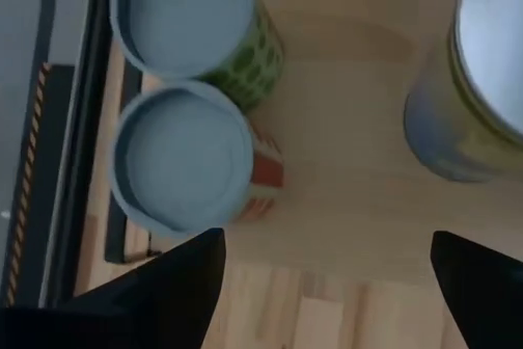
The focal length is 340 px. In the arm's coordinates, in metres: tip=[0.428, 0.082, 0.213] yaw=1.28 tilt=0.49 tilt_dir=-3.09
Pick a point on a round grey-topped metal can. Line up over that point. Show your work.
Round grey-topped metal can: at (521, 109)
Going straight down, the gripper lands at: (349, 240)
Error right in the picture ≈ 0.049 m
Error up in the picture ≈ 0.036 m
Picture right, in the arm's axes = (cos(yaw), sin(yaw)) = (cos(1.28), sin(1.28)) = (0.287, 0.958)
Picture up, in the arm's axes = (-sin(yaw), cos(yaw)) = (-0.958, 0.287)
Move = error right × picture right + error up × picture up = 0.049 × (0.287, 0.958) + 0.036 × (-0.958, 0.287) = (-0.020, 0.057) m
New position = tip + move = (0.428, 0.082) + (-0.020, 0.057) = (0.408, 0.139) m
Length of the move = √((-0.020)² + 0.057²) = 0.060 m
Already lined up (within 0.02 m)? 0.060 ≥ 0.02, so no
